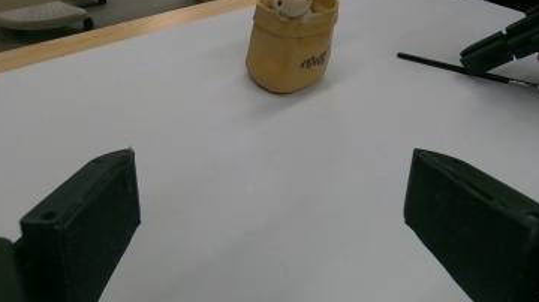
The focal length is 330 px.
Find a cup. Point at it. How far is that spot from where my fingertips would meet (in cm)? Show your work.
Where the fingertips would meet: pixel (266, 167), depth ≈ 11.4 cm
Cup: pixel (291, 50), depth ≈ 28.9 cm
Forward = object depth − fingertip depth = 28.9 − 11.4 = 17.5 cm
Right of the fingertips ≈ 3.7 cm
Down from the fingertips ≈ -9.3 cm
Straight-line distance = √(forward² + right² + down²) = √(17.5² + 3.7² + (-9.3)²) = 20.2 cm
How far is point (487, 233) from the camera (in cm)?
6.7
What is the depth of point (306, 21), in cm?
27.2
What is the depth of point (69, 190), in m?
0.07
